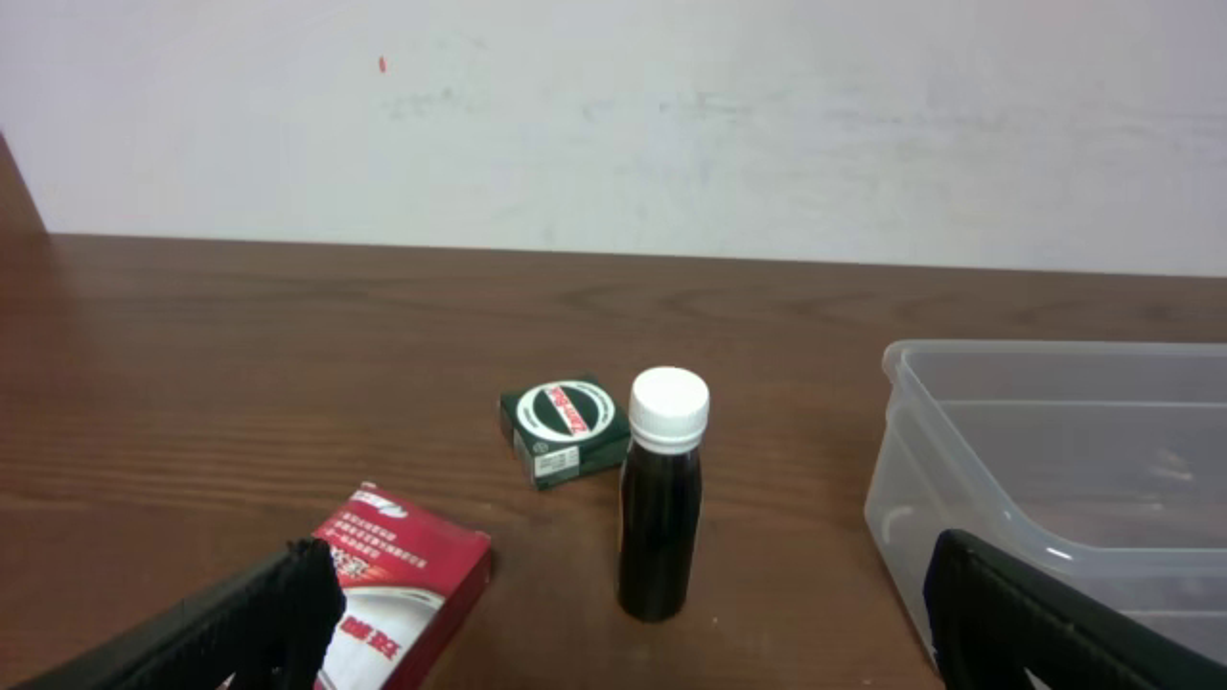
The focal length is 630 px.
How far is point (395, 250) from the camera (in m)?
0.61
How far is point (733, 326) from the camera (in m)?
0.51
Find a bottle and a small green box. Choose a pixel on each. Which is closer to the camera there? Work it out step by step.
Bottle: at (662, 480), depth ≈ 23.6 cm
Small green box: at (564, 424), depth ≈ 34.8 cm
Depths: 23.6 < 34.8
Closer: bottle
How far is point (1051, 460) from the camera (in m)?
0.32
